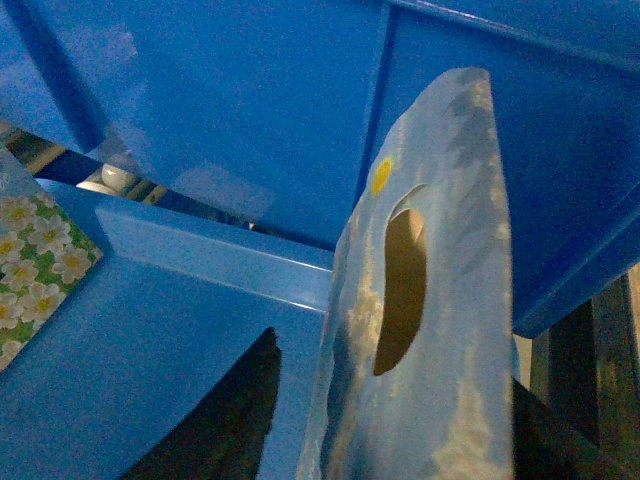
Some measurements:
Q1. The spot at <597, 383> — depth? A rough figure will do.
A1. Looks like 20 centimeters.

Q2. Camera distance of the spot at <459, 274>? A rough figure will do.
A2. Close to 7 centimeters.

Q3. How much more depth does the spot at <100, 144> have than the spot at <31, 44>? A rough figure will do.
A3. I'd say 4 centimeters.

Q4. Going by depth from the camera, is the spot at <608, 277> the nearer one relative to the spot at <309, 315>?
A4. Yep

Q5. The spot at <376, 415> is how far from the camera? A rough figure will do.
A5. Maybe 8 centimeters.

